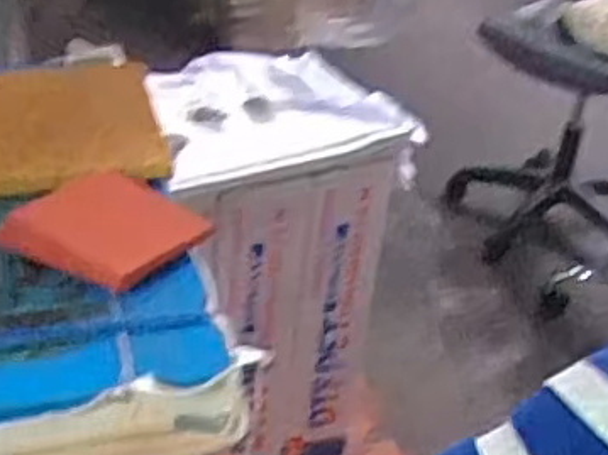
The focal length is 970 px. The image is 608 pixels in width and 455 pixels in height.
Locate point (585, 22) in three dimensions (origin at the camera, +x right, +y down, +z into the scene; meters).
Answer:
(0.692, -0.505, 2.422)

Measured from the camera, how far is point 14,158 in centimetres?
62.1

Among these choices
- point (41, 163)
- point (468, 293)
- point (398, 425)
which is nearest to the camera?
point (41, 163)

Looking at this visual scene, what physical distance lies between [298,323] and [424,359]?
1.472 ft

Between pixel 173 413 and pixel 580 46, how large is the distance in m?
2.135

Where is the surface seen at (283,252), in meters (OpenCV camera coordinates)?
(-0.033, 0.041, 1.561)

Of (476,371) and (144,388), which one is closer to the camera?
(144,388)

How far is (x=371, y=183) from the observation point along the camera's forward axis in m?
1.564

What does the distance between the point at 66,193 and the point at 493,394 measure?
167.4 cm

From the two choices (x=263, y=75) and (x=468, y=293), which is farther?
(x=468, y=293)

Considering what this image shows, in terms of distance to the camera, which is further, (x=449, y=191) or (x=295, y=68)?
(x=449, y=191)

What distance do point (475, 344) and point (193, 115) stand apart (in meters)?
0.934

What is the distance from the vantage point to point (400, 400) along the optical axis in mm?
1905

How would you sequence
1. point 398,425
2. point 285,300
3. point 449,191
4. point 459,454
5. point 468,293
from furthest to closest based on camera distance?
point 449,191
point 468,293
point 398,425
point 285,300
point 459,454

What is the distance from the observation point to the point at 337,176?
59.51 inches

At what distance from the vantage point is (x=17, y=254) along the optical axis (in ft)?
1.783

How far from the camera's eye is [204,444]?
492mm

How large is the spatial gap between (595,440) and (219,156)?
105.2 centimetres

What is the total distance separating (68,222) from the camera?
21.81 inches

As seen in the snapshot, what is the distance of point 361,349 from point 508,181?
1.220 meters

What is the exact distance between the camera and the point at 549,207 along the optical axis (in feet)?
8.933

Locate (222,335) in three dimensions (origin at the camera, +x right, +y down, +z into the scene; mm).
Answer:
(-43, 57, 508)

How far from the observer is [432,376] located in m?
2.016
